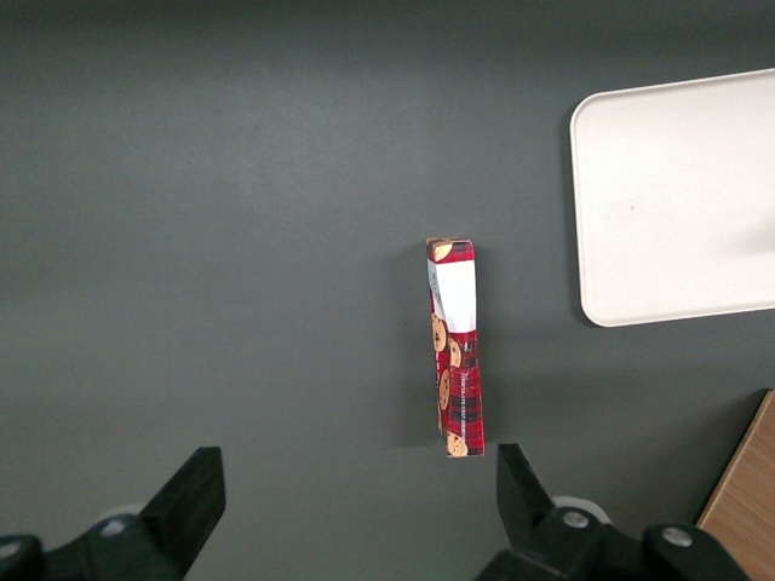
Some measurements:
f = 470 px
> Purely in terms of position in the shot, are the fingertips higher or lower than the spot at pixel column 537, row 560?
Higher
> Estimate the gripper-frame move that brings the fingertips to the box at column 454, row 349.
Right by 0.081 m, down by 0.057 m, forward by 0.323 m
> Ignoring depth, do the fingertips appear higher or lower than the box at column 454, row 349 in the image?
Lower
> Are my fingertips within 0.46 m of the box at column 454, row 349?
Yes
